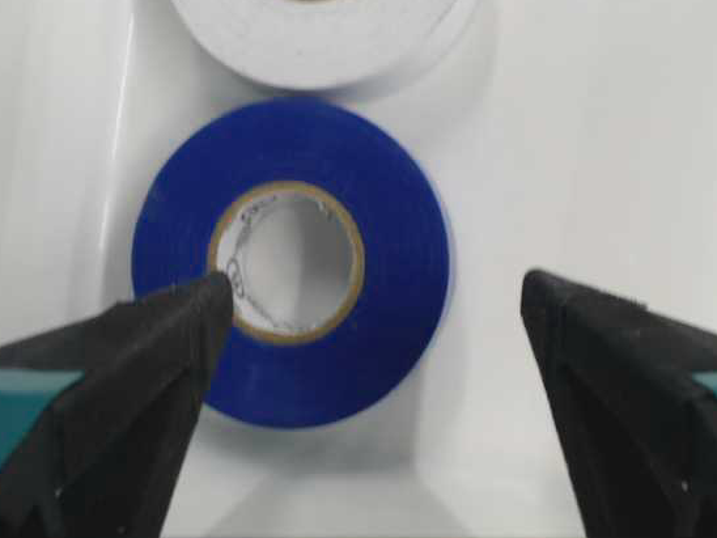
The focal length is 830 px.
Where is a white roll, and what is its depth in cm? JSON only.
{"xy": [331, 54], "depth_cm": 18.3}
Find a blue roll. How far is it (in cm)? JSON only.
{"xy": [395, 251], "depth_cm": 18.7}
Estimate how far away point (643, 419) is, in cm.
10.5
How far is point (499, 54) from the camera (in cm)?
19.9
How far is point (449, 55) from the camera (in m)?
0.201
